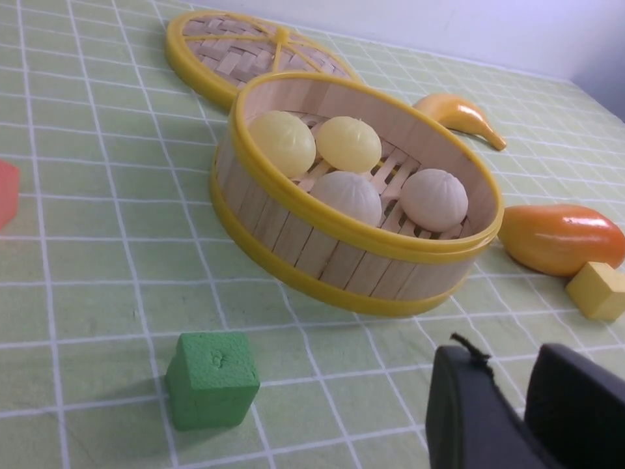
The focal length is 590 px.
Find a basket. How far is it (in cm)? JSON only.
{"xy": [383, 271], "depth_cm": 37.4}
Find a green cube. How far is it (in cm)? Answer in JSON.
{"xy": [212, 382], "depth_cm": 27.3}
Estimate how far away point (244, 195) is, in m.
0.392
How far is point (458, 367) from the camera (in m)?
0.103
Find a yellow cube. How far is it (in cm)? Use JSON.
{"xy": [603, 290], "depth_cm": 48.1}
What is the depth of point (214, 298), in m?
0.360
